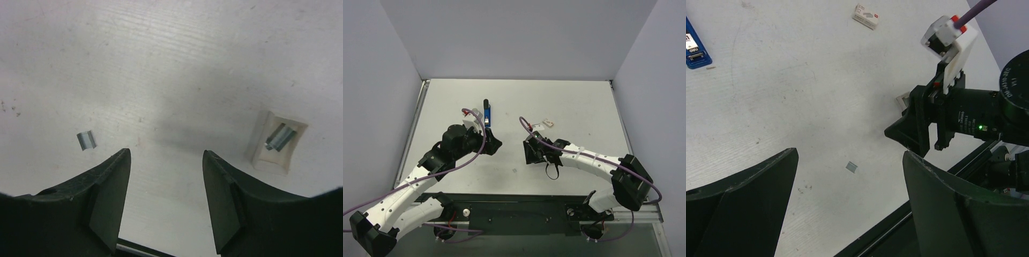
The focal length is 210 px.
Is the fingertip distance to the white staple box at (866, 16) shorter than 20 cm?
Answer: nope
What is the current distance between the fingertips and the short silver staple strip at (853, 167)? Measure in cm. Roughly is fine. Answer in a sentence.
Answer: I estimate 23 cm.
